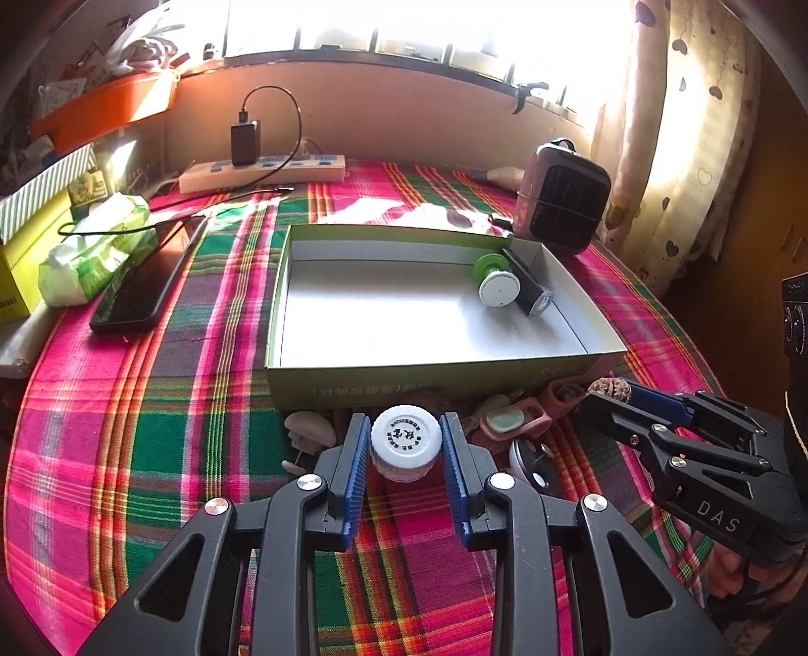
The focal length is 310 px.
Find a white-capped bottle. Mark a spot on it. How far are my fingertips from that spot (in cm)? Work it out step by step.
Where the fingertips would meet: pixel (403, 423), depth ≈ 13.1 cm
White-capped bottle: pixel (405, 441), depth ≈ 10.9 cm
Ahead = object depth − fingertip depth = 10.9 − 13.1 = -2.2 cm
Right of the fingertips ≈ 0.1 cm
Down from the fingertips ≈ 0.1 cm
Distance = √(ahead² + right² + down²) = √((-2.2)² + 0.1² + 0.1²) = 2.2 cm
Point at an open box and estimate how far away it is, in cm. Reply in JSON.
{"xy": [428, 376], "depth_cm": 15.2}
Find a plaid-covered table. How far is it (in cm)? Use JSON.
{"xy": [151, 454], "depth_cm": 11.8}
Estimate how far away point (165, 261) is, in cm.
21.1
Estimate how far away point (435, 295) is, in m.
0.24
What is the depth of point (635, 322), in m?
0.29
